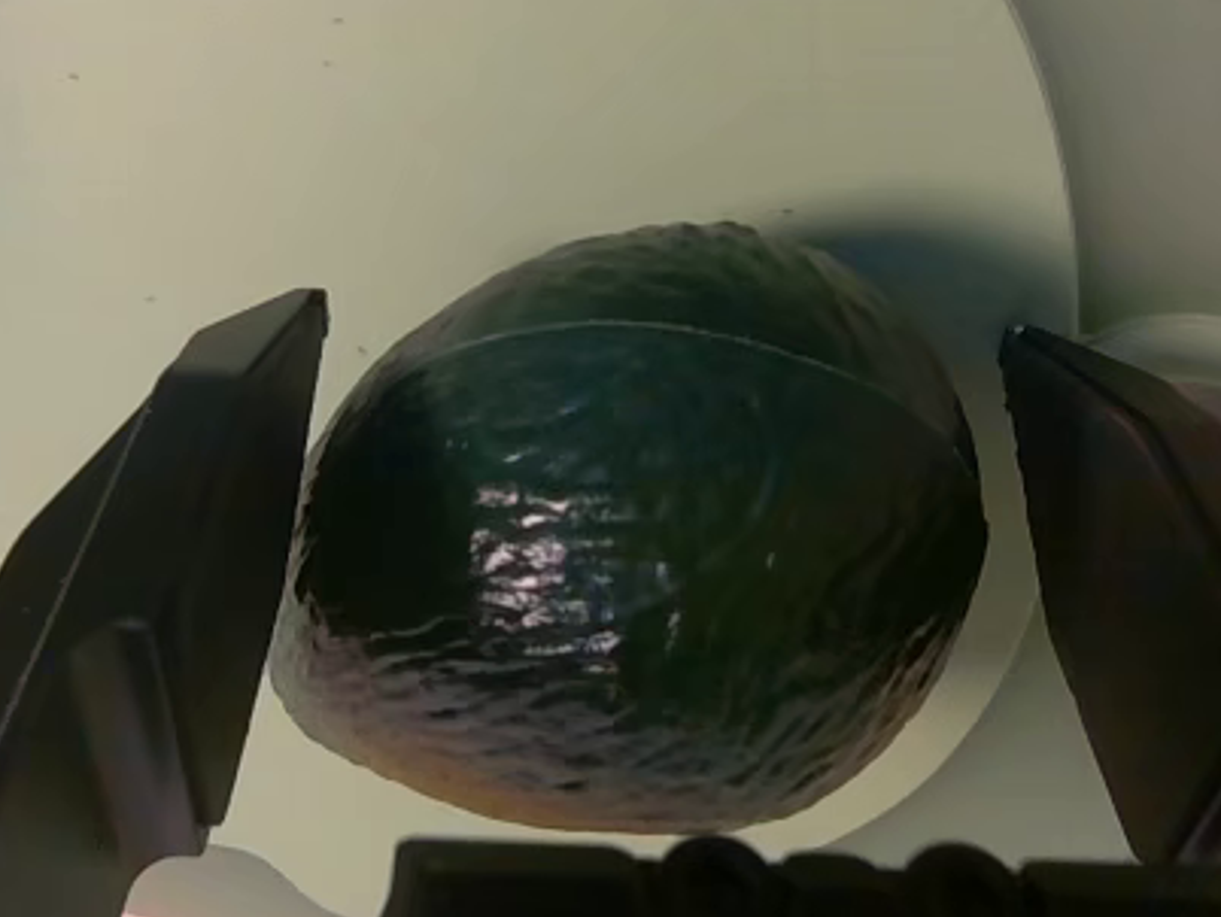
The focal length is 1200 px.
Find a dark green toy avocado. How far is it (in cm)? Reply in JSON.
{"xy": [642, 560], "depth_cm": 9.2}
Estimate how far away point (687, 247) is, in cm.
10.7
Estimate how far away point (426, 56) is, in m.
0.138
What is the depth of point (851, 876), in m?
0.061
